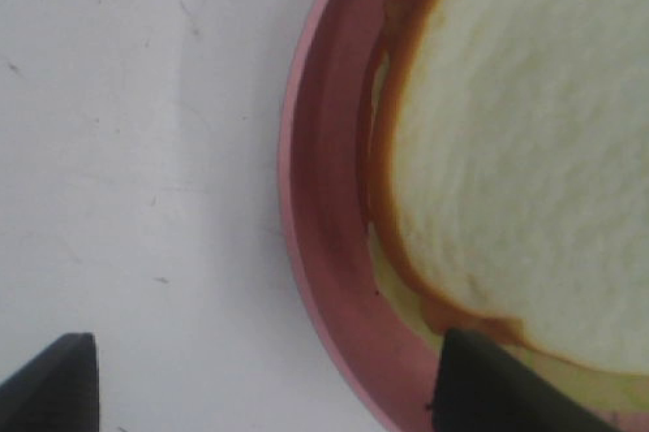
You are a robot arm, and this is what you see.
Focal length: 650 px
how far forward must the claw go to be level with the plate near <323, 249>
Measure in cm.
7.9cm.

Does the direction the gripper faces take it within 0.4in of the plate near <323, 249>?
No.

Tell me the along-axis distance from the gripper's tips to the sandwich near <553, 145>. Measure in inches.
1.7in.

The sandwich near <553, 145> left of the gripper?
No.

